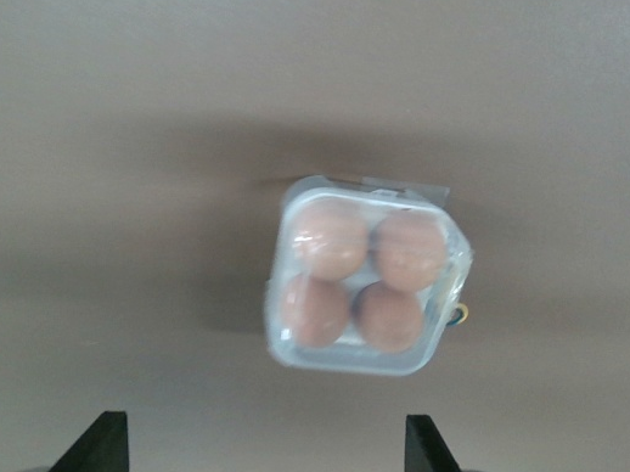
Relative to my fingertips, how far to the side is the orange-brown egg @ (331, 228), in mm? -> right by 28mm
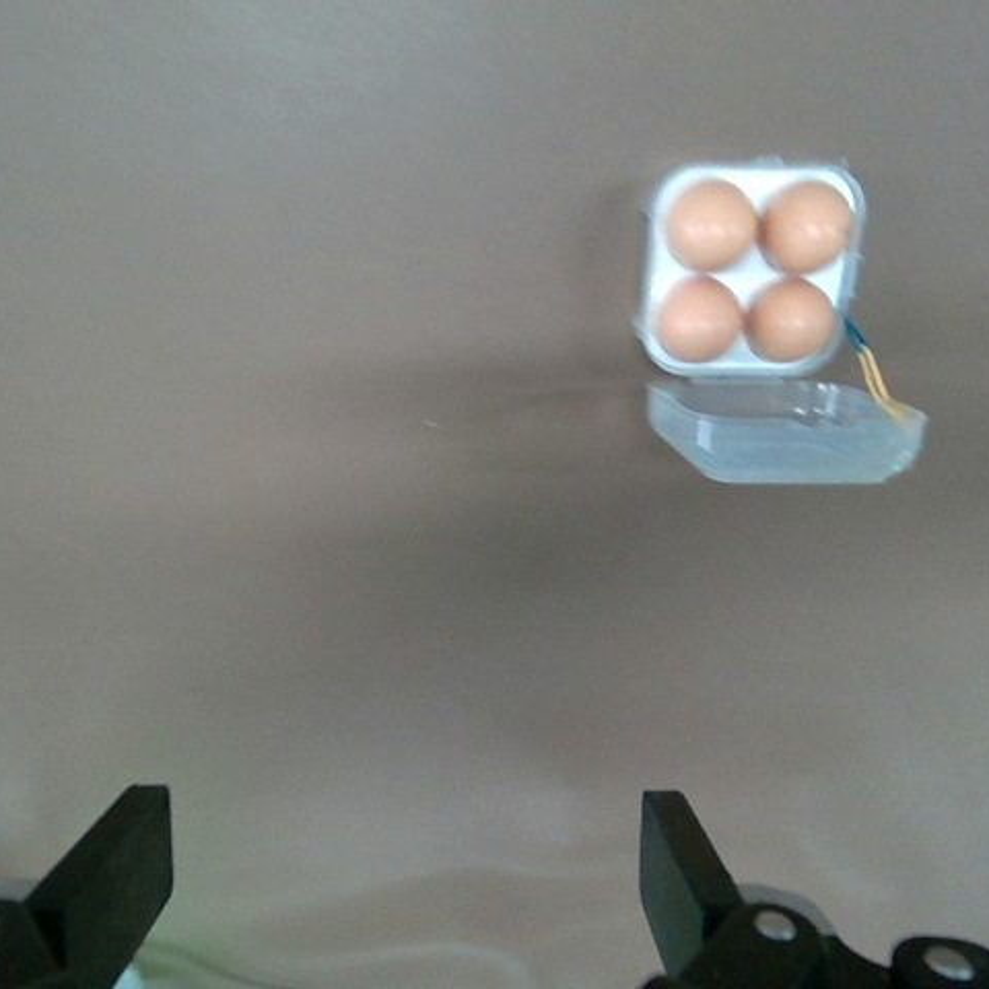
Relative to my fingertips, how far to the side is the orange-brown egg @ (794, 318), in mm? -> right by 169mm
